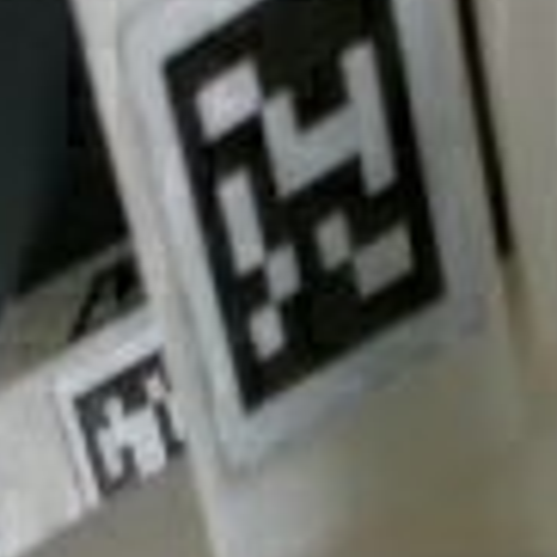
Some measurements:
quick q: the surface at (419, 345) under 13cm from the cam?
Yes.
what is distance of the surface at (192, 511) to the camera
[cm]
Approximately 11.1cm.
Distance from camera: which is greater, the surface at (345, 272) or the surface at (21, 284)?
The surface at (21, 284).
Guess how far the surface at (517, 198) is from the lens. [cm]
Approximately 9.3cm.
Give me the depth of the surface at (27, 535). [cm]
Approximately 17.4cm.
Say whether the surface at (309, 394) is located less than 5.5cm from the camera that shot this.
No.
